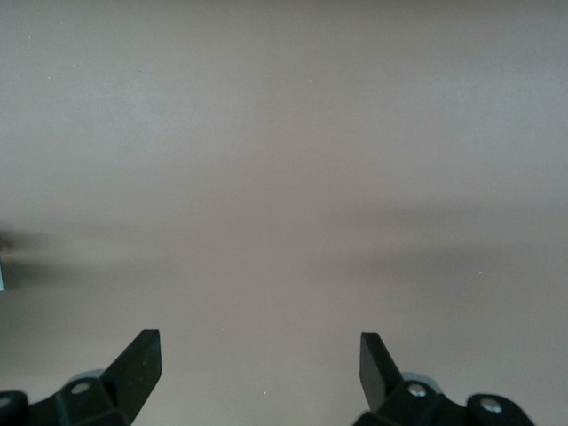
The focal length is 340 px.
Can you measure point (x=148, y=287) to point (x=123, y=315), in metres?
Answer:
About 0.070 metres apart.
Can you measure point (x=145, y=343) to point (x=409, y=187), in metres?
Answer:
About 0.486 metres apart.
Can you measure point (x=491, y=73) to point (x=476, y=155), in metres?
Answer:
About 0.122 metres apart.
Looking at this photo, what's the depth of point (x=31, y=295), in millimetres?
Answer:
Roughly 583 millimetres.
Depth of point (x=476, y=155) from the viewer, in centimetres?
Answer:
Approximately 53.0 centimetres.
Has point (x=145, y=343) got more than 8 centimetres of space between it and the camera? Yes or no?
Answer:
Yes.
